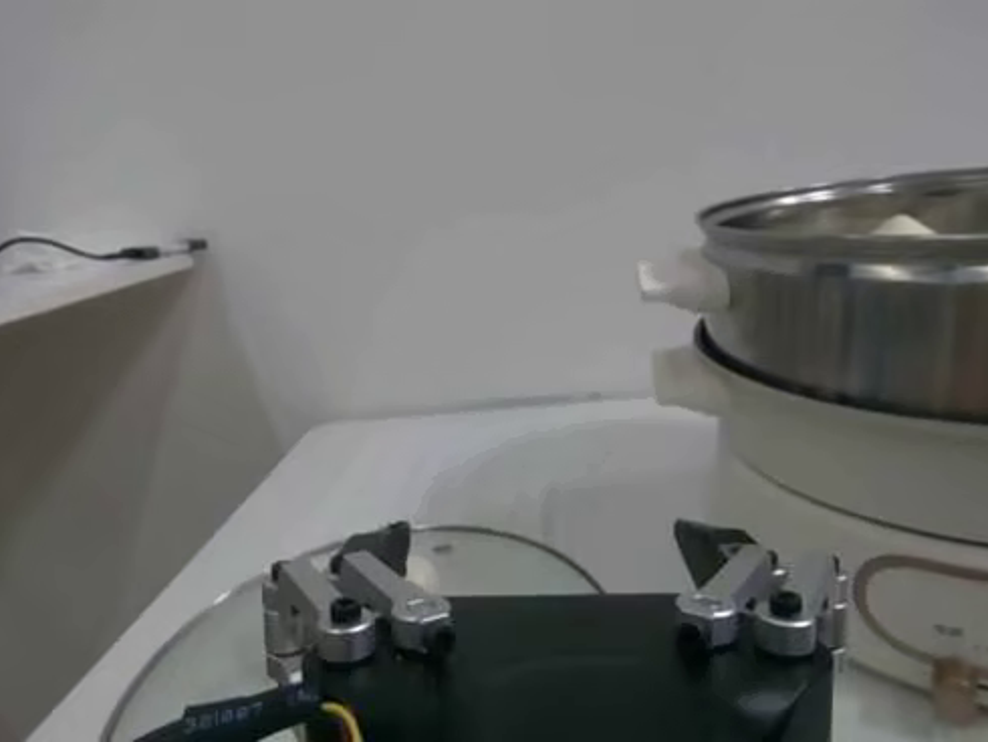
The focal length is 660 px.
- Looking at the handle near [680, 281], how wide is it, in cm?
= 4.9
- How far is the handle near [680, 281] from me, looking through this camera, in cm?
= 35.1
